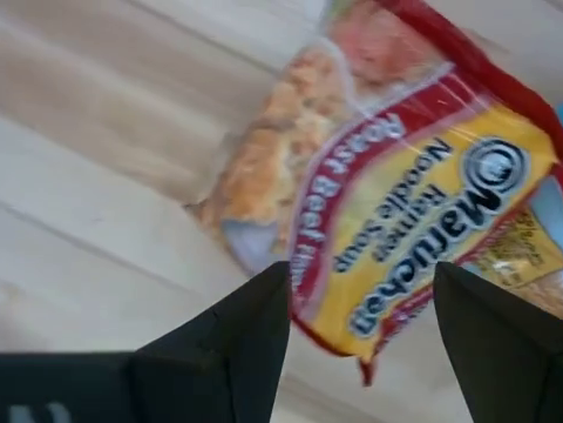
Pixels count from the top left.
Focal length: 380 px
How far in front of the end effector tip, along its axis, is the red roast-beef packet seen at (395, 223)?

3.9 cm

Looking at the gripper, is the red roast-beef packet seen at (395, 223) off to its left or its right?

right

